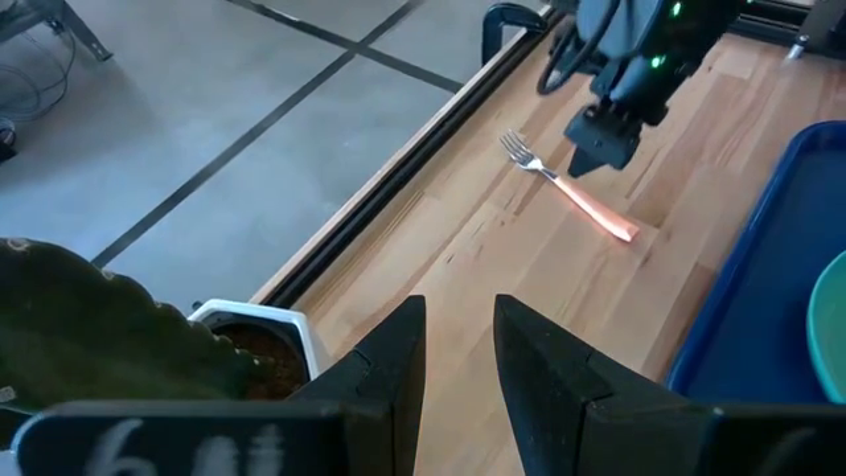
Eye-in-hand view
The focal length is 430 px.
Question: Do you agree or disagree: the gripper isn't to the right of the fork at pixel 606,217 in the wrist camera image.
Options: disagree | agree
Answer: agree

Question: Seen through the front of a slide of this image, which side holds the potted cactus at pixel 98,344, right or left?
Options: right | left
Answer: left

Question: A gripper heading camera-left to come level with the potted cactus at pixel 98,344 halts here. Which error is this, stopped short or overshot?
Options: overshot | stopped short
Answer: stopped short

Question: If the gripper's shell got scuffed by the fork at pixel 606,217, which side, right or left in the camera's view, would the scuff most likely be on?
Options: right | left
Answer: right

